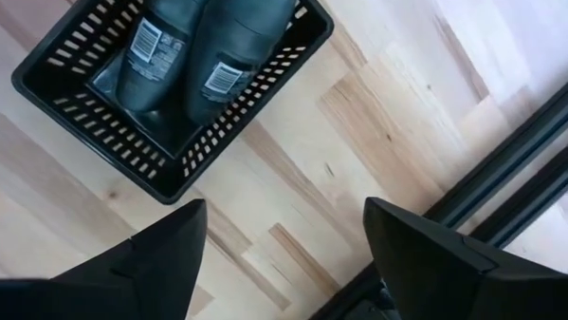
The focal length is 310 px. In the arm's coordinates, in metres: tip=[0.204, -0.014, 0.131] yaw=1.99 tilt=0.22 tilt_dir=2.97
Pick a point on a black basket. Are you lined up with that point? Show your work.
Black basket: pixel (88, 35)
Where the gripper would land: (254, 153)
Gap right in the picture ≈ -0.102 m
Gap up in the picture ≈ 0.080 m
Picture right, in the arm's axes = (cos(yaw), sin(yaw)) = (cos(1.99), sin(1.99)) = (-0.407, 0.913)
Picture up, in the arm's axes = (-sin(yaw), cos(yaw)) = (-0.913, -0.407)
Move = gap right · picture right + gap up · picture up = -0.102 · (-0.407, 0.913) + 0.080 · (-0.913, -0.407) = (-0.032, -0.126) m
New position = tip + move = (0.204, -0.014) + (-0.032, -0.126) = (0.172, -0.140) m
Length of the move = √((-0.032)² + (-0.126)²) = 0.130 m
Lined up (within 0.02 m)? 0.130 ≥ 0.02, so no
